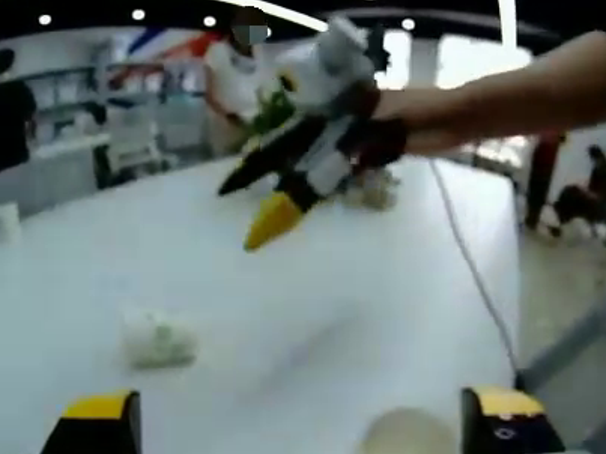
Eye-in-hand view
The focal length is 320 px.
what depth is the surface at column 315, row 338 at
Around 39.6 centimeters.
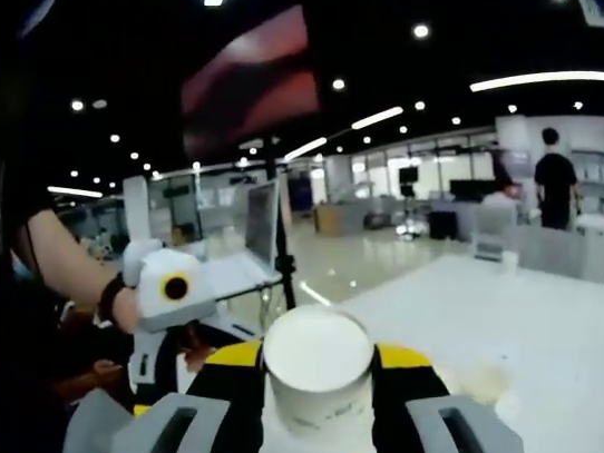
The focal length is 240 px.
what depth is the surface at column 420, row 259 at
Around 322.9 centimeters.
